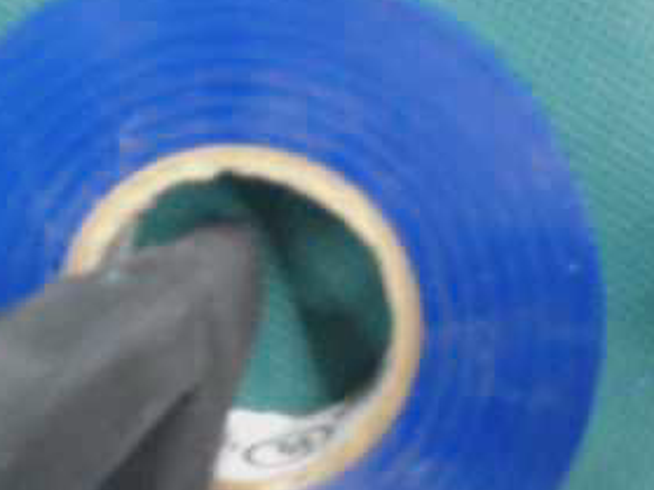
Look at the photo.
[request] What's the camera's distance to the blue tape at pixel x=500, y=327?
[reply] Approximately 15cm.
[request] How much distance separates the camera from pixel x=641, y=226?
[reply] Approximately 17cm.
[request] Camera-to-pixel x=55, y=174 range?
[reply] Approximately 15cm.
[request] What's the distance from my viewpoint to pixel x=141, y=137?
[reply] Approximately 15cm.
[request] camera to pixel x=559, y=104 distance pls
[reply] Approximately 16cm.
